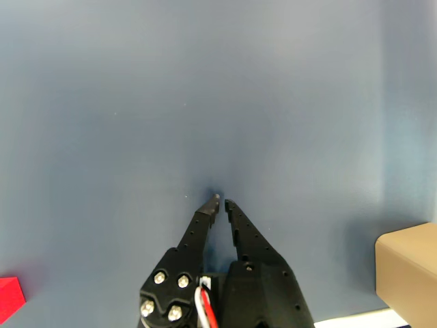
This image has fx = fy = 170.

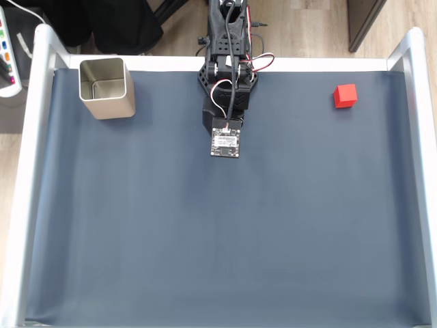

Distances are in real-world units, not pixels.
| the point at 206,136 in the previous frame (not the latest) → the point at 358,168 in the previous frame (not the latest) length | 14.2 cm |
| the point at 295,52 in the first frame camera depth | 14.7 cm |
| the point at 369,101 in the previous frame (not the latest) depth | 15.0 cm |
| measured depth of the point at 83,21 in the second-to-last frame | 14.2 cm |
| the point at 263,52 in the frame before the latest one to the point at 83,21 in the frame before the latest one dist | 15.8 cm |
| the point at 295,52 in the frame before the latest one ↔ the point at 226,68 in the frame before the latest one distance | 6.2 cm |
